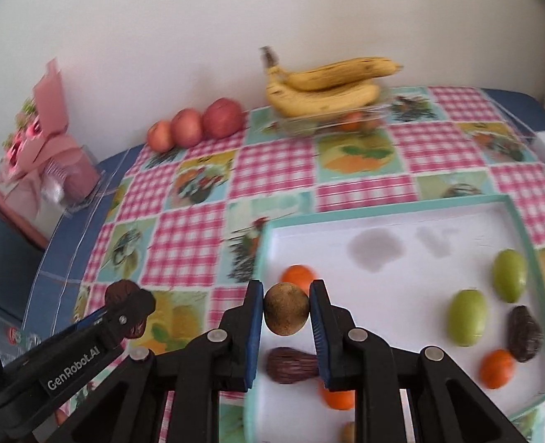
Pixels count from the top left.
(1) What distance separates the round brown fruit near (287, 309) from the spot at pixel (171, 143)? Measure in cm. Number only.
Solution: 49
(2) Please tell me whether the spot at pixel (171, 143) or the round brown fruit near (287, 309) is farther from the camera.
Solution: spot at pixel (171, 143)
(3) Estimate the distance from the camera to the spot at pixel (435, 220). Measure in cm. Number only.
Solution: 24
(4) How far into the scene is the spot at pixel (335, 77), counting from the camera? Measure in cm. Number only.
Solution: 33
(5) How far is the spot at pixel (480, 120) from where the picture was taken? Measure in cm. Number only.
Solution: 31
